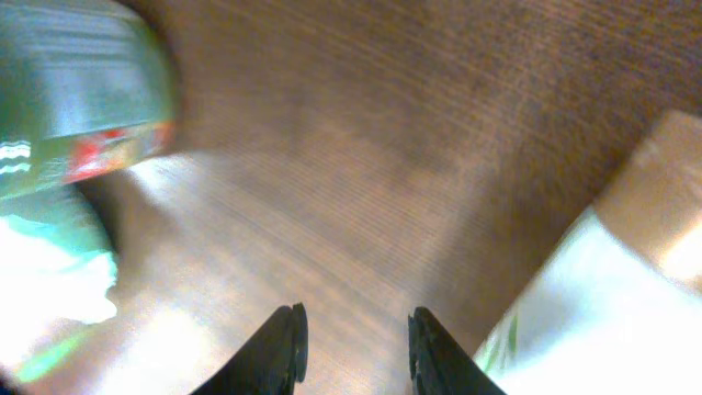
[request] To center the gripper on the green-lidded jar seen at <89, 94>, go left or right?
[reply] Confirmed: left.
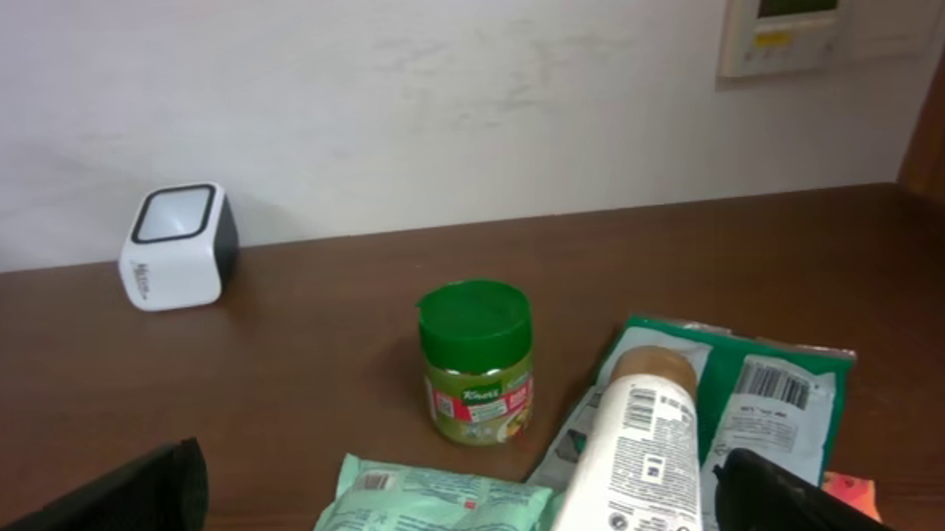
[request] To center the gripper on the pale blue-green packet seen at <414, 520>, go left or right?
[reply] Confirmed: left.
